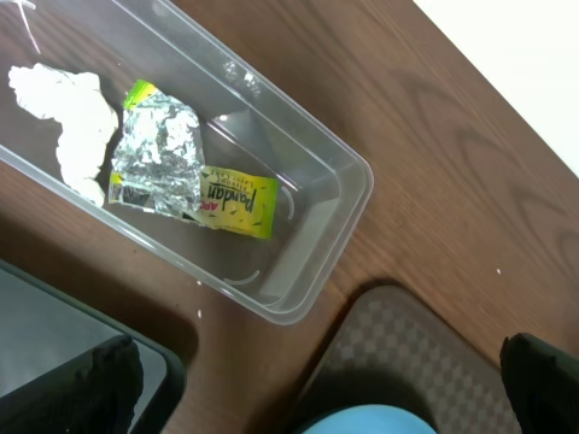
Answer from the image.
Is the white scrap @ (57,94) less than 40 centimetres away from the gripper tips or not?
[A] Yes
[B] No
Answer: [A]
How far apart sideways are the gripper tips and the silver wrapper, and in what direction?
[A] right 12.1 centimetres
[B] left 12.1 centimetres
Answer: [B]
With 8.9 centimetres more along my pointing direction, would I still be short of the silver wrapper?
[A] Yes
[B] No
Answer: [A]
